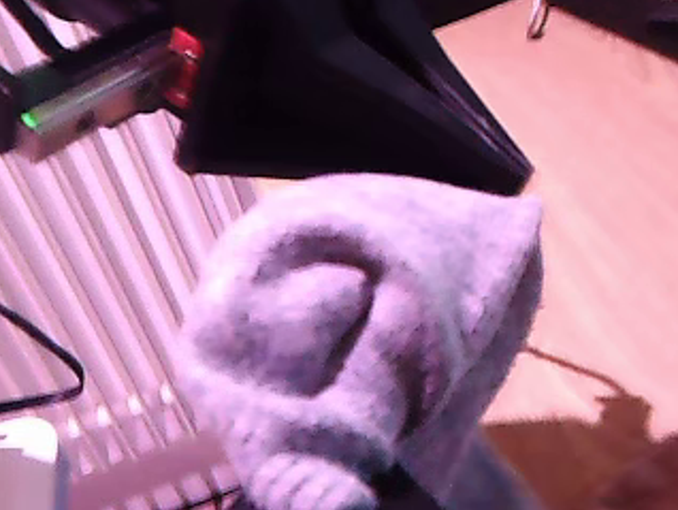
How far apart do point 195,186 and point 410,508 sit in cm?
102.9

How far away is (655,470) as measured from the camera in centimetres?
39.8

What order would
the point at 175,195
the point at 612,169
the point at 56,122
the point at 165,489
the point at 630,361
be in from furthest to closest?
1. the point at 165,489
2. the point at 175,195
3. the point at 612,169
4. the point at 630,361
5. the point at 56,122

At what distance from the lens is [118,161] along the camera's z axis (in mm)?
1071

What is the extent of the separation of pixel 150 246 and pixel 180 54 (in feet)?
3.09

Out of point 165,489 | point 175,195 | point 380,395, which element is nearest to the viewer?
point 380,395

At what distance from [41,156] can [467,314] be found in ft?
0.39

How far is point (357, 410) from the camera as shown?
108 millimetres

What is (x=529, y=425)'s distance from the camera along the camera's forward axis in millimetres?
447

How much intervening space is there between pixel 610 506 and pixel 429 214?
0.996 ft

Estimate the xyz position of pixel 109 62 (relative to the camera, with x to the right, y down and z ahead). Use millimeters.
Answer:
(-51, -42, 213)

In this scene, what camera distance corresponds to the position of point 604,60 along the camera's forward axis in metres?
0.69

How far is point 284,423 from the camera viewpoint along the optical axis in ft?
0.34

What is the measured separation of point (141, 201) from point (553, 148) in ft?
2.00

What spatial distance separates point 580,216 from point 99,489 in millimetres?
1029

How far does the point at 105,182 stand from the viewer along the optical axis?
108.2 centimetres

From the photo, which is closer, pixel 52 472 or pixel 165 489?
pixel 52 472

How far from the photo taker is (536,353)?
1.582 feet

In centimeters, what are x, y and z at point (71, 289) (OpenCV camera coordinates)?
(-32.0, 4.1, 114.6)

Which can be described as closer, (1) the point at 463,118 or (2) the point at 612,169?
(1) the point at 463,118

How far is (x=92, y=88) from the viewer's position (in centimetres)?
20.8

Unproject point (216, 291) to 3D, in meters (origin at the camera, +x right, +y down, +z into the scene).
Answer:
(-0.014, 0.004, 0.110)
